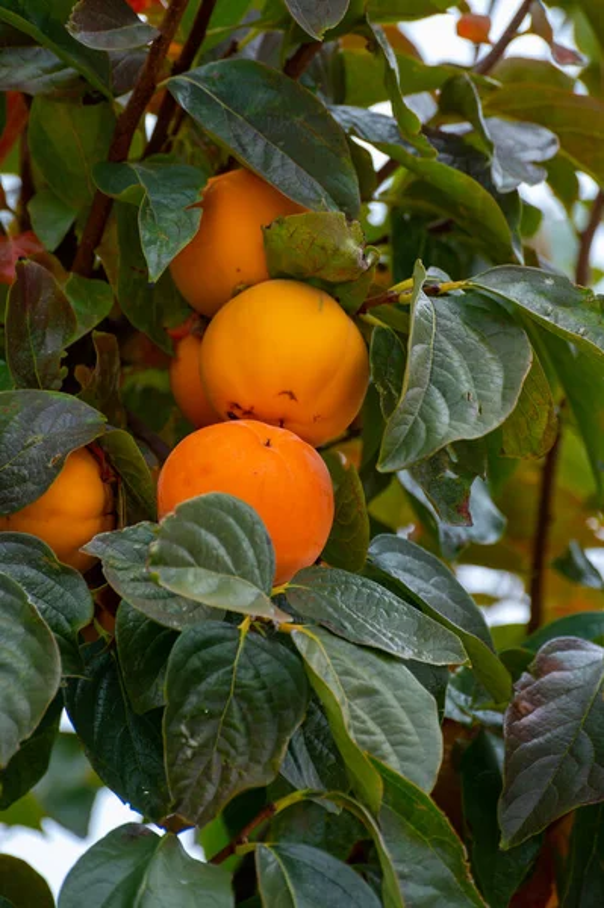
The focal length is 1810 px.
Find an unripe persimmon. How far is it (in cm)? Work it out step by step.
Location: (258, 485)
Edge pixels: (180, 442), (330, 525)
Size in the image = √((330 − 180)² + (525 − 442)²) = 171 px
Physical size ≈ 7.0 cm
Depth = focal length × physical size / size in the image = 1810 × 7.0 / 171 = 74.1 cm
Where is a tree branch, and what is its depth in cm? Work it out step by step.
Location: (244, 834)
Edge pixels: (211, 863), (274, 805)
Size in the image = √((274 − 211)² + (863 − 805)²) = 86 px
Physical size ≈ 3.5 cm
Depth = focal length × physical size / size in the image = 1810 × 3.5 / 86 = 73.7 cm
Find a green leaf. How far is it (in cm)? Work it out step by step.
Location: (454, 376)
Edge pixels: (401, 468), (488, 306)
Size in the image = √((488 − 401)² + (468 − 306)²) = 184 px
Physical size ≈ 7.5 cm
Depth = focal length × physical size / size in the image = 1810 × 7.5 / 184 = 73.8 cm
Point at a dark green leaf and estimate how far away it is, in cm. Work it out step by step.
Location: (227, 715)
Edge pixels: (199, 824), (249, 633)
Size in the image = √((249 − 199)² + (824 − 633)²) = 197 px
Physical size ≈ 7.5 cm
Depth = focal length × physical size / size in the image = 1810 × 7.5 / 197 = 68.9 cm
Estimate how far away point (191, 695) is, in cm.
68.4
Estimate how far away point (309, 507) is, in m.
0.744
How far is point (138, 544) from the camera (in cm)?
70.2
